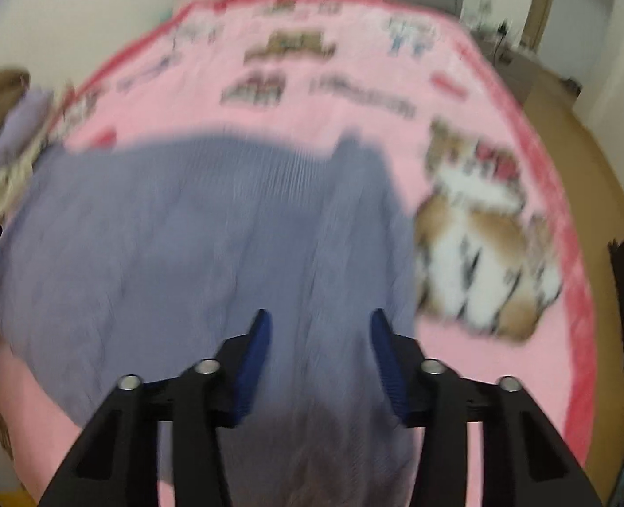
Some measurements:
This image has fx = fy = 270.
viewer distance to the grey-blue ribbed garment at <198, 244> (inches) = 8.2
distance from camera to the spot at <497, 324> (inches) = 7.3
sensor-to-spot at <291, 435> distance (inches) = 5.8
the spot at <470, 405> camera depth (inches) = 2.5
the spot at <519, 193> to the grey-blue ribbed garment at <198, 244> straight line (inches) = 14.0
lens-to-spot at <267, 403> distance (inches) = 6.2
